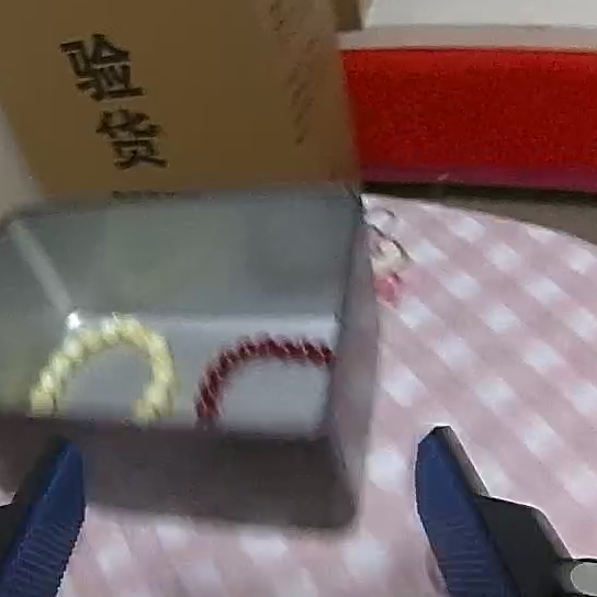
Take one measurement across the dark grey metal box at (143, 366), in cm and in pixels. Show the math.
True size ≈ 11.3 cm
Edges: (130, 509), (159, 199)
Size in the image = √((159 - 130)² + (509 - 199)²) = 311 px
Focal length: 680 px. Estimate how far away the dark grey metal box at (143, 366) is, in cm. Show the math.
Depth = focal length · true size / size in the image = 680 · 11.3 / 311 = 24.7 cm
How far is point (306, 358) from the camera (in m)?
0.264
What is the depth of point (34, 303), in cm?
28.6
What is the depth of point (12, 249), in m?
0.269
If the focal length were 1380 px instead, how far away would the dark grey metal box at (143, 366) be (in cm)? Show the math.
Depth = focal length · true size / size in the image = 1380 · 11.3 / 311 = 50.1 cm
